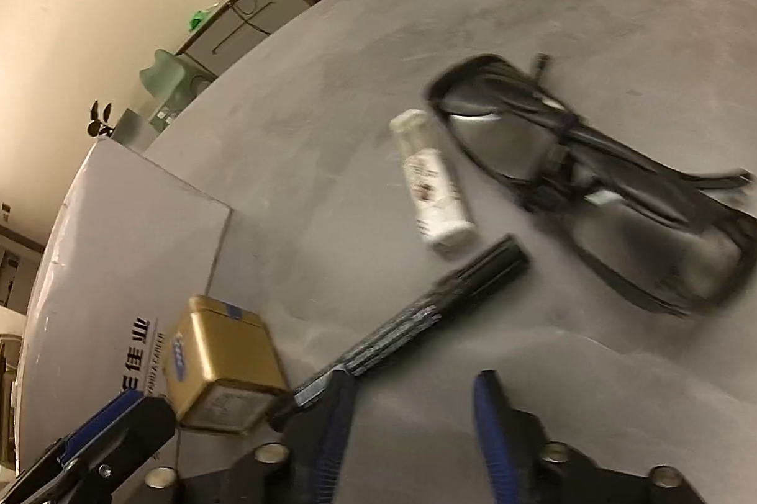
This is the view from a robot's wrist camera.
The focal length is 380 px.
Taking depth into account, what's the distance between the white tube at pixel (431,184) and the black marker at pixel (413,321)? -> 5.6 centimetres
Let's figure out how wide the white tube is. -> 2.0 centimetres
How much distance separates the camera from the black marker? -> 13.7 centimetres
